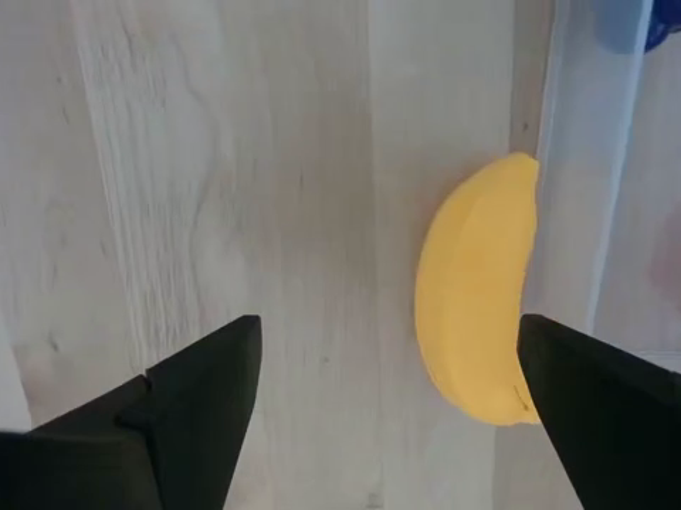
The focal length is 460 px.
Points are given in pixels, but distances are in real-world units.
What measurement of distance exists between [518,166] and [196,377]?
0.119m

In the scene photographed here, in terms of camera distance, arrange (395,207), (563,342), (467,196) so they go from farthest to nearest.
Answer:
(395,207), (467,196), (563,342)

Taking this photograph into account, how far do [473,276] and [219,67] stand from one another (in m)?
0.105

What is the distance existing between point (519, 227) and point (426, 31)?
69mm

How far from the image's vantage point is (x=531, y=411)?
0.153m

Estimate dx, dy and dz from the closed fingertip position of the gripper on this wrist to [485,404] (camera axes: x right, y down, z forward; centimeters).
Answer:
(3.5, 2.9, 4.1)

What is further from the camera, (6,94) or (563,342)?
(6,94)

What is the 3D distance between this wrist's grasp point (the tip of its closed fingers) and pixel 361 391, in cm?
7.8

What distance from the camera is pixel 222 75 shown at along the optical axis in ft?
0.494

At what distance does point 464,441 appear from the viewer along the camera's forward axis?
0.185 m

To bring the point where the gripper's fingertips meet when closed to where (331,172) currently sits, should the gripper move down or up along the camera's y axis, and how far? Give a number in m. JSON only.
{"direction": "up", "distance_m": 0.049}

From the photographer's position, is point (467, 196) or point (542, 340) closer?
point (542, 340)

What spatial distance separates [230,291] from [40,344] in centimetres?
7.7

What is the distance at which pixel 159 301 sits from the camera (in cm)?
17.1

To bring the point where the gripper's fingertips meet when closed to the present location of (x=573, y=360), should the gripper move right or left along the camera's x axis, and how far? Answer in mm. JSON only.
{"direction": "right", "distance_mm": 30}

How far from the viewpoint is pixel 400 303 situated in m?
0.170

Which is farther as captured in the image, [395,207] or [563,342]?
[395,207]

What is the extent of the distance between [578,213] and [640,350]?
2.45 inches

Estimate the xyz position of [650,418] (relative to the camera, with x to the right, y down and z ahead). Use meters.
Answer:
(0.046, 0.024, 0.065)

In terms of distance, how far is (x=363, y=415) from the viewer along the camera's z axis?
182mm

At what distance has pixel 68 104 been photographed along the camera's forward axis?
6.06 inches

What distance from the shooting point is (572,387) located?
0.084 meters

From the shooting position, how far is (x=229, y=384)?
8.5 cm

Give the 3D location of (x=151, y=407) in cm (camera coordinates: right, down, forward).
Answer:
(-2.6, 2.1, 6.4)

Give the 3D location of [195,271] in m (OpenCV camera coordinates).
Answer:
(-0.053, 0.006, 0.168)

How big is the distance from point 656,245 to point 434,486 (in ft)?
0.422

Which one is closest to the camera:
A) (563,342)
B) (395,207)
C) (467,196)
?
(563,342)
